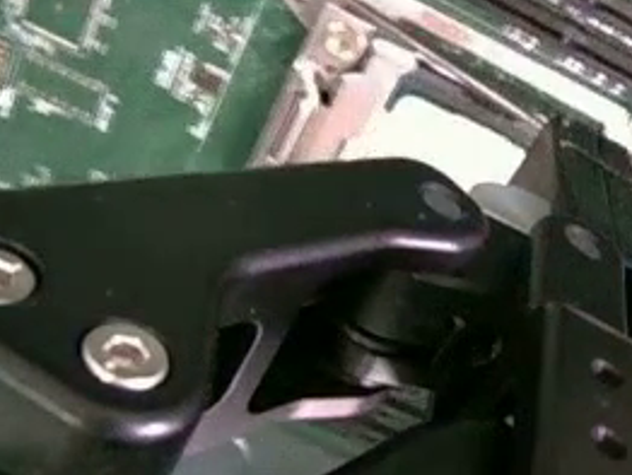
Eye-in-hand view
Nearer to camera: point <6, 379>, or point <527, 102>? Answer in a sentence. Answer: In the depth comparison of point <6, 379> and point <527, 102>, the closer one is point <6, 379>.
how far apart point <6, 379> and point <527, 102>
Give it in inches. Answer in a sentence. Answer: The real-world distance between point <6, 379> and point <527, 102> is approximately 6.2 inches.
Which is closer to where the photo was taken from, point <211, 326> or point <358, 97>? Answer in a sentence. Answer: Of point <211, 326> and point <358, 97>, the lower depth value goes to point <211, 326>.
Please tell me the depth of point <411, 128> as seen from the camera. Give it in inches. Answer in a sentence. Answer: The distance from the camera to point <411, 128> comes out to 8.3 inches.
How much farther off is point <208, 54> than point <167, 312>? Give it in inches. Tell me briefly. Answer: The range offset of point <208, 54> beyond point <167, 312> is 5.4 inches.
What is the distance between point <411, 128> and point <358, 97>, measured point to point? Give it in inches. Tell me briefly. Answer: Straight-line distance, point <411, 128> to point <358, 97>: 0.5 inches.
